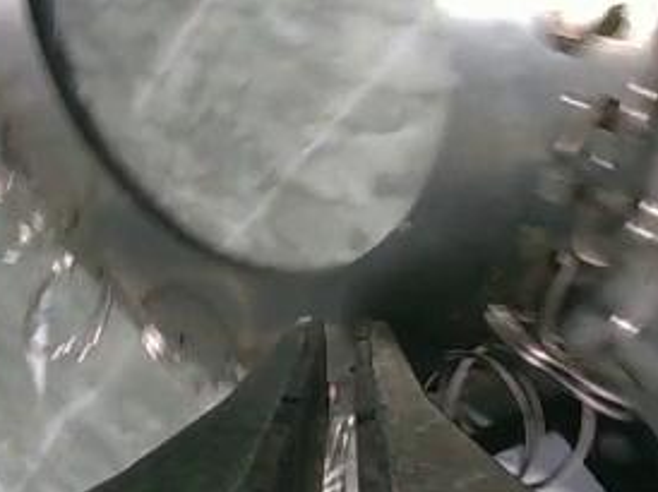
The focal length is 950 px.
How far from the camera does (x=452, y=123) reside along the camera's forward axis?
0.130 m

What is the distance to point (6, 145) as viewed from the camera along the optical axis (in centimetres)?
20.0

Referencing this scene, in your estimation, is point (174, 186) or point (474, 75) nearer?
point (474, 75)

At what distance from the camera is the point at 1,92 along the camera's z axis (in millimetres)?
193

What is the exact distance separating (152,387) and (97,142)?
55 mm

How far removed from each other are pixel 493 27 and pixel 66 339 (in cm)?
13.5

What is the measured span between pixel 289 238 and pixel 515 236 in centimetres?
4.3

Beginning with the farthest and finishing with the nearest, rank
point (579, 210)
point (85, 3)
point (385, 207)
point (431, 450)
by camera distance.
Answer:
point (85, 3), point (385, 207), point (579, 210), point (431, 450)

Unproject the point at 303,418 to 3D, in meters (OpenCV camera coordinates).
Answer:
(-0.003, 0.022, 0.121)

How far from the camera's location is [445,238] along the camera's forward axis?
0.138 m

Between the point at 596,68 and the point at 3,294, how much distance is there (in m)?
0.160

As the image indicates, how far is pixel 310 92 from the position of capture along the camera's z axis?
0.144 m

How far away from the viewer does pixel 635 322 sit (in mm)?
125

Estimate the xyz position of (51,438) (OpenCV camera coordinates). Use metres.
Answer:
(-0.069, 0.048, 0.241)

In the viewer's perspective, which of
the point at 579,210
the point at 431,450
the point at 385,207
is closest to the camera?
the point at 431,450

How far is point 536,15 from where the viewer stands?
0.379 feet

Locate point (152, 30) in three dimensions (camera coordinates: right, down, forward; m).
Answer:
(-0.030, -0.036, 0.159)

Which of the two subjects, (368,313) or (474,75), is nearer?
(474,75)

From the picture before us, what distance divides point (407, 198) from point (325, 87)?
0.068 ft

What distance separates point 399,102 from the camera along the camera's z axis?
0.134 m

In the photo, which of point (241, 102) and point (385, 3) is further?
point (241, 102)

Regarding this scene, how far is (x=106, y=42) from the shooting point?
168 millimetres
